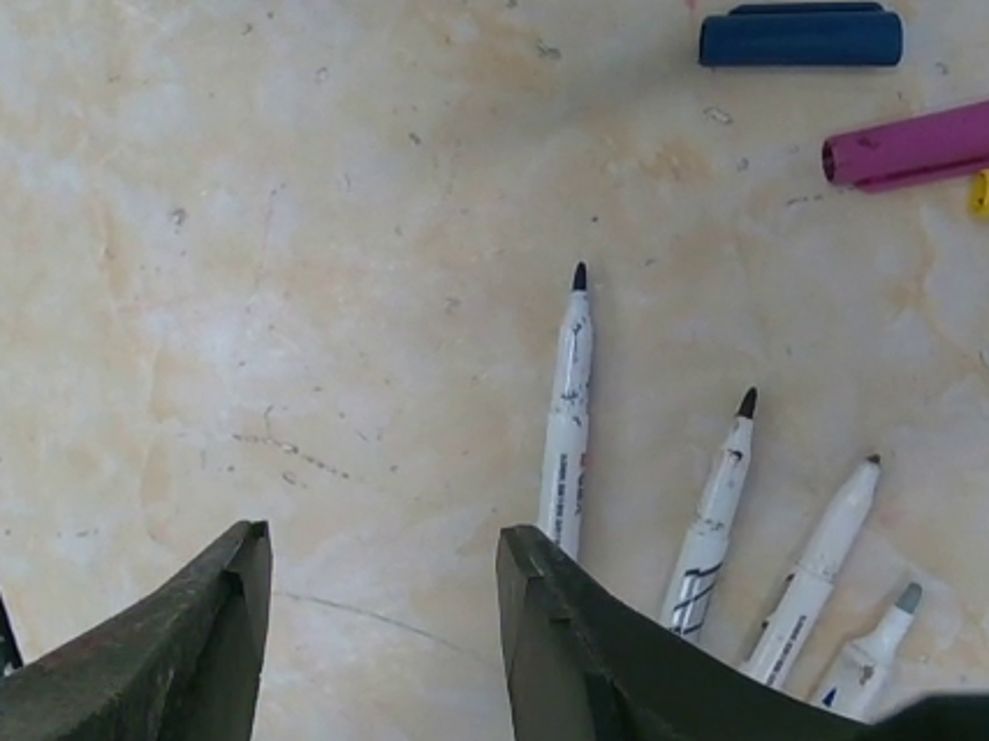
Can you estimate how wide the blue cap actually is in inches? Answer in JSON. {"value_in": 0.6}
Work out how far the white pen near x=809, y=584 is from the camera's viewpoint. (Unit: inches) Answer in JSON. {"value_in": 8.3}
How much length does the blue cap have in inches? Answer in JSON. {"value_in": 1.7}
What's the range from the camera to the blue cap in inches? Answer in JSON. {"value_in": 7.7}
